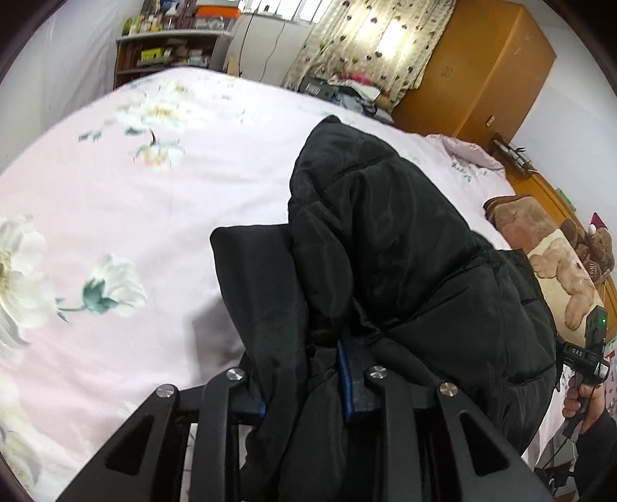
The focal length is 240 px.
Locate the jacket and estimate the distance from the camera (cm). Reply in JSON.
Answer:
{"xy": [405, 251], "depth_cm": 10.3}

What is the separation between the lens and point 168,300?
17.0 cm

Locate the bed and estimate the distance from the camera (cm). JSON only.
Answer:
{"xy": [115, 231], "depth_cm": 17.5}

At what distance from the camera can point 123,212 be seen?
0.625 ft

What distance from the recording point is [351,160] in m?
0.117

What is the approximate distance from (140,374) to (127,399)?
0.074 ft

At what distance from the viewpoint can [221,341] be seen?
6.73 inches

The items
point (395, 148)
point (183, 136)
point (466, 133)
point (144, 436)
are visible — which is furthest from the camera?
point (466, 133)

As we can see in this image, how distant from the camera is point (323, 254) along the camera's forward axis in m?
0.104

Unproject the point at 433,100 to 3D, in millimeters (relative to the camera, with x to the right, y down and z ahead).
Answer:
(919, -1176, 1199)

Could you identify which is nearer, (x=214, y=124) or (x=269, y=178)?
(x=269, y=178)

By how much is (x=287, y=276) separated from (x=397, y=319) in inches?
2.38

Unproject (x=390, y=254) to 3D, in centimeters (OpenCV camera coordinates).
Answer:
(3.9, -0.5, 10.4)

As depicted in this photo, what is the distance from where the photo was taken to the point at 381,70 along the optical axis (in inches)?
51.64

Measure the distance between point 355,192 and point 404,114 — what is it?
6.493ft

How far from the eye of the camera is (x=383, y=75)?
1341 mm

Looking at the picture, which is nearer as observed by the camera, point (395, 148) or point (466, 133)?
point (395, 148)

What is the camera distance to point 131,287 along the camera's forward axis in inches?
6.23

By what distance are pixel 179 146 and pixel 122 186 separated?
4.81 inches
